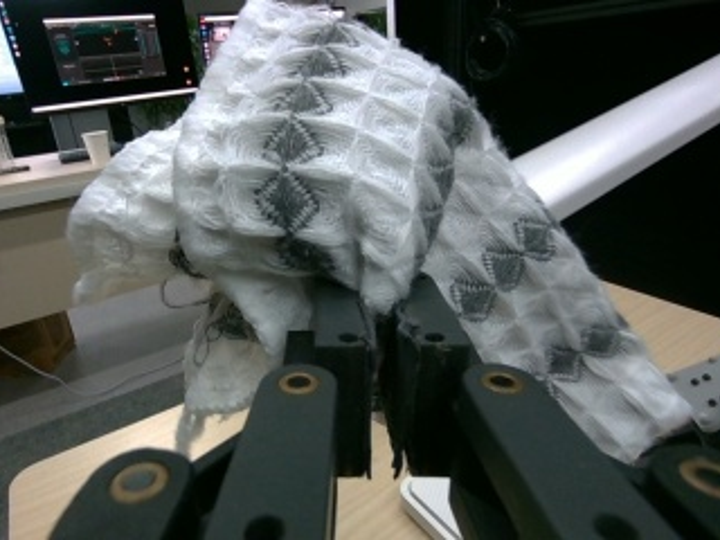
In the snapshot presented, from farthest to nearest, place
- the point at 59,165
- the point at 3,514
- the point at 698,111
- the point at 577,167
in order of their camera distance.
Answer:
the point at 59,165 → the point at 3,514 → the point at 698,111 → the point at 577,167

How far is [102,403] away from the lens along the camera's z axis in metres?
1.582

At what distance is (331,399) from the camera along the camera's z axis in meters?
0.067

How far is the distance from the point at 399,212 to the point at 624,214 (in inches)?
53.89

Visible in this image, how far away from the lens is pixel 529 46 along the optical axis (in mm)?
1417

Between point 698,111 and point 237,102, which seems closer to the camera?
point 237,102

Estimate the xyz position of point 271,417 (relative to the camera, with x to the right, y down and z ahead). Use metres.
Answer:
(-0.012, 0.019, 0.063)

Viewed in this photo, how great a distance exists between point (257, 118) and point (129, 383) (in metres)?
1.830

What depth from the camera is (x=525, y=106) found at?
148.5 cm

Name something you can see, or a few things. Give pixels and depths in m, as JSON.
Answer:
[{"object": "cloth", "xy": [338, 169], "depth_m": 0.090}]

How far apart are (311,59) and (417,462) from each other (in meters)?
0.080

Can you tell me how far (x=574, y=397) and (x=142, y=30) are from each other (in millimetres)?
2025

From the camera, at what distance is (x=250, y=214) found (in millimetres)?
90

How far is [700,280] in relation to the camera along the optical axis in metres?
1.196

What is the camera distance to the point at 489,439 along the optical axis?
62mm

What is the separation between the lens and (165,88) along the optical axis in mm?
1846

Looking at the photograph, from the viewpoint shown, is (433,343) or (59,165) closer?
(433,343)

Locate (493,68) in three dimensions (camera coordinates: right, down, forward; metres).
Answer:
(0.410, -0.620, 1.527)
